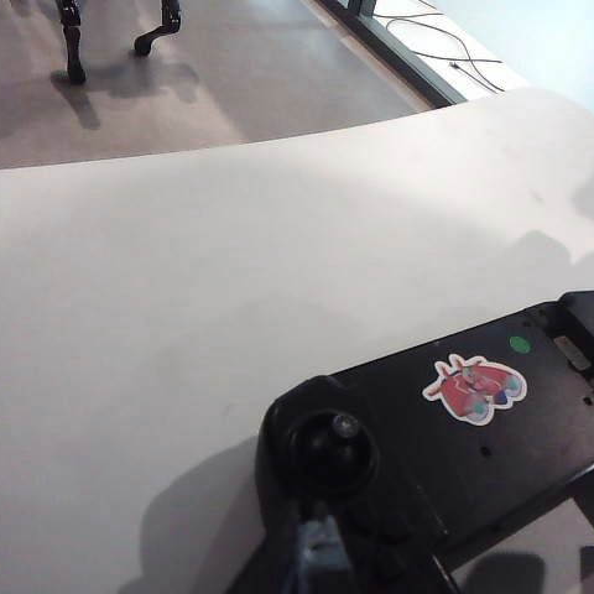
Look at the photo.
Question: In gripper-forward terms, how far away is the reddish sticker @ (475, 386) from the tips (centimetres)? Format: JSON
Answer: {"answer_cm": 13.3}

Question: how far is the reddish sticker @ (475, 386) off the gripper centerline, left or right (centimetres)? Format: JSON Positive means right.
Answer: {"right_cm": 6.0}

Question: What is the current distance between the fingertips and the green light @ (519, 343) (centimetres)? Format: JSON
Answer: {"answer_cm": 19.7}

